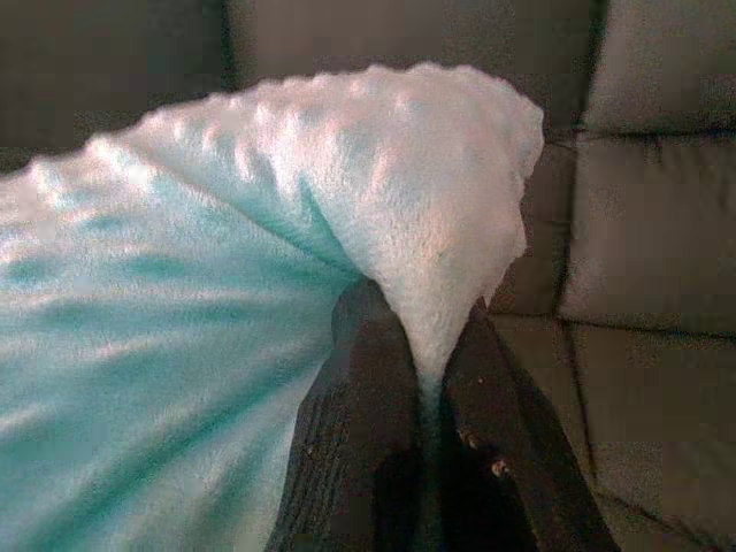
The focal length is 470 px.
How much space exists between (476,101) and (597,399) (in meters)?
0.526

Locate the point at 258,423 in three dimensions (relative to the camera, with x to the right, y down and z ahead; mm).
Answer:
(-21, 29, 88)

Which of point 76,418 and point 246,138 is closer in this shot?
point 76,418

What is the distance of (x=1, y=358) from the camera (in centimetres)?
8.7

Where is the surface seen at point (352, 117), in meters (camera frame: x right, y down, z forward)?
(-0.004, -0.035, 0.108)

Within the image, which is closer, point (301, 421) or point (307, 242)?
point (301, 421)

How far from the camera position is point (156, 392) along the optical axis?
0.087 m

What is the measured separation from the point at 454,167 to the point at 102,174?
0.322 ft

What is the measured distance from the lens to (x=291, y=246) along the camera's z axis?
10.7cm

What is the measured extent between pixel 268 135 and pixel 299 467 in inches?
3.36

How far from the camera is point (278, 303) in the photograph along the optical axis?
105 mm

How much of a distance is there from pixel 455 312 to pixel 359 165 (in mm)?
38

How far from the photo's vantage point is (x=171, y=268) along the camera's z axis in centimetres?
10.5

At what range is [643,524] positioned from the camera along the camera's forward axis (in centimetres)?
43.1

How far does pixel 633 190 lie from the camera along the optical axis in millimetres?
615

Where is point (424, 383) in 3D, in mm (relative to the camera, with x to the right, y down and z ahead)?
(9, 17, 71)

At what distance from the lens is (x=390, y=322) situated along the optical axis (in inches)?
2.90

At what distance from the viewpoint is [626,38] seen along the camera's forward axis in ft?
1.841

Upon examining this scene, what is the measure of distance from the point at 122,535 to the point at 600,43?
2.236ft

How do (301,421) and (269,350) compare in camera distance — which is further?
(269,350)
